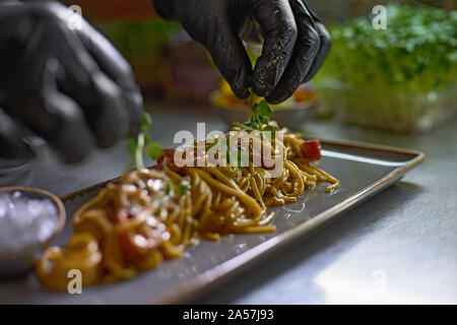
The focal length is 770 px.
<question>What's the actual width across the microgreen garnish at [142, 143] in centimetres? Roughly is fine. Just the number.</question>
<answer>2</answer>
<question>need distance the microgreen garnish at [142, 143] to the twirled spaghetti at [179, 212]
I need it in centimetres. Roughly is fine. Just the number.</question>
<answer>5</answer>
